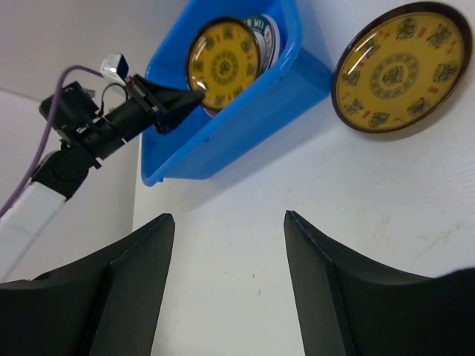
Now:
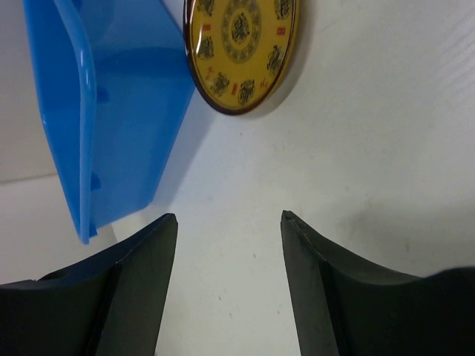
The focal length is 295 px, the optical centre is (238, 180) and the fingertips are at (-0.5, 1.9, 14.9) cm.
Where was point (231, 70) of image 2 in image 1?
[368, 100]
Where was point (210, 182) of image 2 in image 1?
[298, 176]
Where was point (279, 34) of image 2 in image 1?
[429, 91]
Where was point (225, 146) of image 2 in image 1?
[331, 152]
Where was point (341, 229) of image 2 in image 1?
[422, 240]
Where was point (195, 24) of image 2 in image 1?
[351, 58]
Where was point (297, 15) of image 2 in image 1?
[457, 84]
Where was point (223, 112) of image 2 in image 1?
[351, 126]
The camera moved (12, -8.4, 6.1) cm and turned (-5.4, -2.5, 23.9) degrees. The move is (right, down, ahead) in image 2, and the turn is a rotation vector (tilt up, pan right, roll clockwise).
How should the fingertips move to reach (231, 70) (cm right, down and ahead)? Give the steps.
Match in image 1: (368, 100)
Lens distortion: small
Without the rotation = (368, 100) rotated by (5.4, 2.5, -23.9) degrees = (336, 16)
Parallax in x = 336 - 231 = 105 px
Pixels from centre = 336 - 238 = 98 px
Depth = (focal length × move right - pixels from centre × move ahead) / parallax = (295 × 12 - 98 × 6.1) / 105 = (3540 - 597.8) / 105 = 2942.2 / 105 = 28.0 cm
Right of the camera = (x - centre x) × depth / focal length = (231 - 238) × 28.0 / 295 = -0.7 cm
Down from the camera = (y - centre y) × depth / focal length = (70 - 180) × 28.0 / 295 = -10.4 cm
From the fingertips = (right, down, depth) - fingertips = (-0.7, -10.4, 28.0) - (-0.5, 1.9, 14.9) = (-0.2, -12.3, 13.1) cm
Between the fingers? no
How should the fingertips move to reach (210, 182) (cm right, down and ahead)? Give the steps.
Match in image 1: (298, 176)
Lens distortion: small
Without the rotation = (298, 176) rotated by (5.4, 2.5, -23.9) degrees = (299, 122)
Parallax in x = 299 - 210 = 89 px
Pixels from centre = 299 - 238 = 61 px
Depth = (focal length × move right - pixels from centre × move ahead) / parallax = (295 × 12 - 61 × 6.1) / 89 = (3540 - 372.1) / 89 = 3167.9 / 89 = 35.6 cm
Right of the camera = (x - centre x) × depth / focal length = (210 - 238) × 35.6 / 295 = -3.4 cm
Down from the camera = (y - centre y) × depth / focal length = (182 - 180) × 35.6 / 295 = 0.2 cm
From the fingertips = (right, down, depth) - fingertips = (-3.4, 0.2, 35.6) - (-0.5, 1.9, 14.9) = (-2.9, -1.7, 20.7) cm
Between the fingers? no
